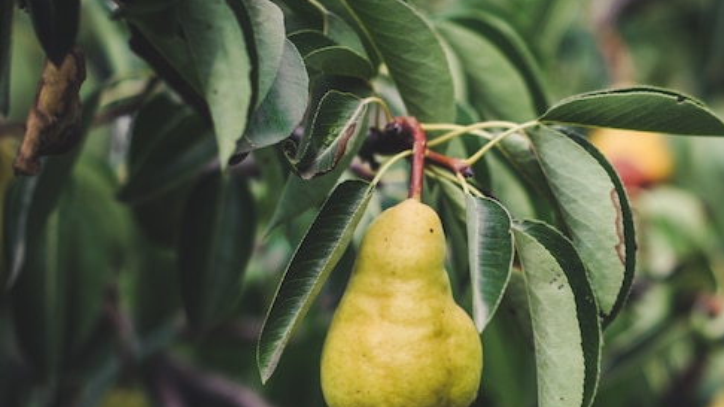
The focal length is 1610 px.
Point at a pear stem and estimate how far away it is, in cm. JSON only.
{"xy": [416, 154], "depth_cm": 60.5}
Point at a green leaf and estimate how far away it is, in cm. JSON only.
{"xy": [560, 331], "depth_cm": 59.6}
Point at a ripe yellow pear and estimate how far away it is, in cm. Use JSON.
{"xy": [401, 336], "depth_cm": 58.9}
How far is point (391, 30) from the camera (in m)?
0.645
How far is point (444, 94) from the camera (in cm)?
65.6
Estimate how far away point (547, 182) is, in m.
0.635
